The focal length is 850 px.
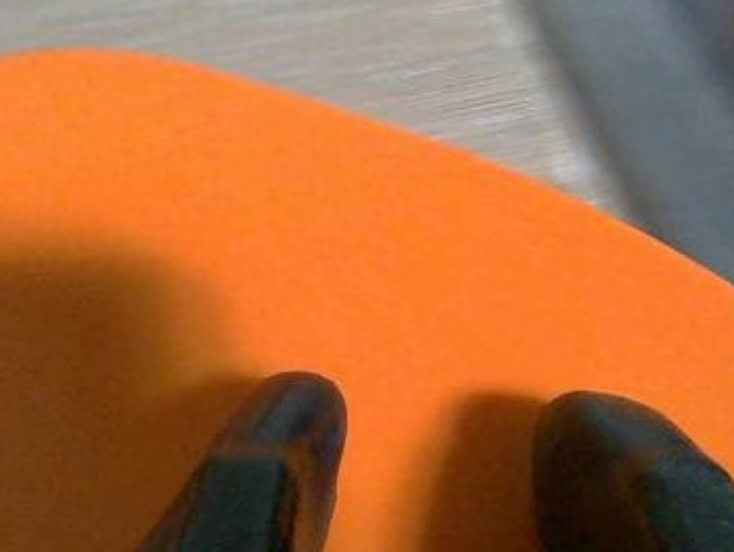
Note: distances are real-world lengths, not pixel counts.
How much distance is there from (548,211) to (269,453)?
0.08 metres

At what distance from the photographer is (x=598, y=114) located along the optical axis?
0.18 meters

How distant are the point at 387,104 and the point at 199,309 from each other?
81 mm

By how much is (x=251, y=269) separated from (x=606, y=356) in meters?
0.05

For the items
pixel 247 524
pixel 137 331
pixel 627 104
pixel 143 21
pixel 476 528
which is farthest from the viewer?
pixel 143 21

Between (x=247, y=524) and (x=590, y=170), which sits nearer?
(x=247, y=524)

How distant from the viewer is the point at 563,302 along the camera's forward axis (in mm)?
123

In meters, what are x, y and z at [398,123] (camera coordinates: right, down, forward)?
(0.006, -0.032, 0.181)

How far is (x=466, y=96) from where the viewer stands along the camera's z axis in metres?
0.19

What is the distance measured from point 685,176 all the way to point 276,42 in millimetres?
102

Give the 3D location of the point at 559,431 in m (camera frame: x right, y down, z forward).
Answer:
(0.021, 0.017, 0.091)

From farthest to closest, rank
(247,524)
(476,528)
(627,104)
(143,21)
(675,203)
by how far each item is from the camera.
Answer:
(143,21) → (627,104) → (675,203) → (476,528) → (247,524)

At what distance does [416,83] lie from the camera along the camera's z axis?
0.628ft

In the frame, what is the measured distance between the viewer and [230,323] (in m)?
0.12

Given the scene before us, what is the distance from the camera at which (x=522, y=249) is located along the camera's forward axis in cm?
13.1

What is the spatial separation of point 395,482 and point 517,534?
16 mm

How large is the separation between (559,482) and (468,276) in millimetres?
44

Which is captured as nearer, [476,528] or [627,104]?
[476,528]

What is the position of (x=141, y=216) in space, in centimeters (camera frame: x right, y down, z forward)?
(-3.6, -0.9, 13.3)

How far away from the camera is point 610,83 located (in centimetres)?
19.0

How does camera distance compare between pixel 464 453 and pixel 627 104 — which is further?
pixel 627 104

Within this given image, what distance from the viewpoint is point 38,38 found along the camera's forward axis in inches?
8.50

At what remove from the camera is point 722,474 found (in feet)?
0.24
